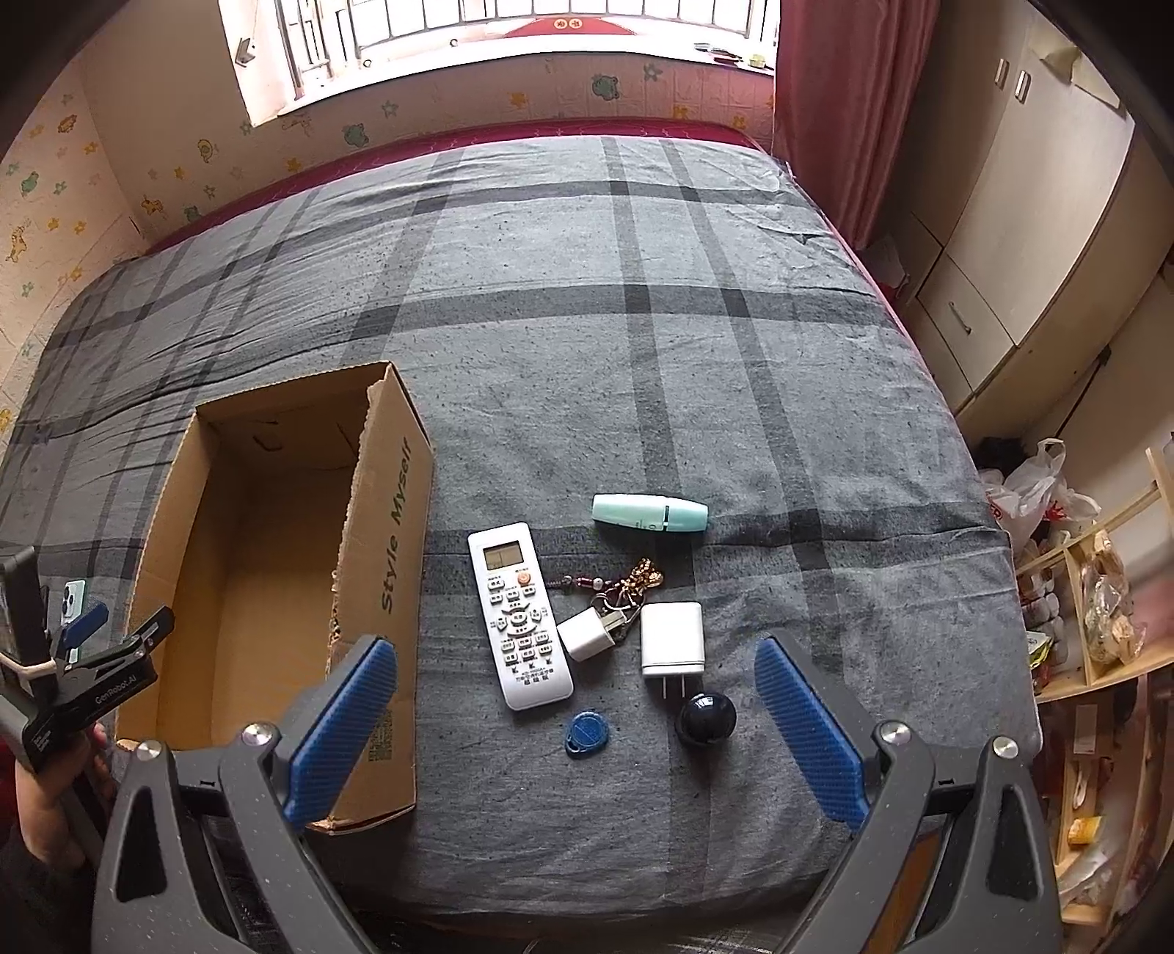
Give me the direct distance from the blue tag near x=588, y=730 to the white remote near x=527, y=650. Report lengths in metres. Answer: About 0.069 m
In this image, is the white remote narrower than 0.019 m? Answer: No
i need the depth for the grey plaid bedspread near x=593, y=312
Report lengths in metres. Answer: About 0.458 m
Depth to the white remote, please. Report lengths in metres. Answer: About 0.294 m
